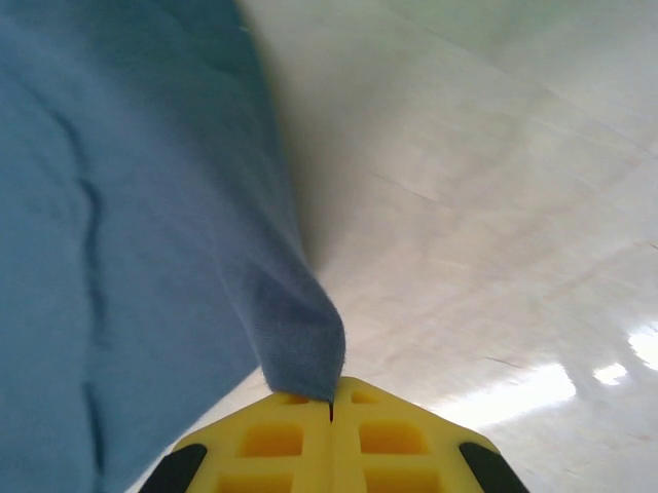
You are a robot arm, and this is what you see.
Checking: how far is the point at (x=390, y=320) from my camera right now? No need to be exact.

18 centimeters

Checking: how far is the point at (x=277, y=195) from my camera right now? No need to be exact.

18 centimeters

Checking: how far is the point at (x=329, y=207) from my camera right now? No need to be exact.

18 centimeters

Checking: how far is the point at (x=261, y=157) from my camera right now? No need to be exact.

18 centimeters

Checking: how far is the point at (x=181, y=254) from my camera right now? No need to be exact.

21 centimeters

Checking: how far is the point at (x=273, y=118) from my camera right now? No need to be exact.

18 centimeters

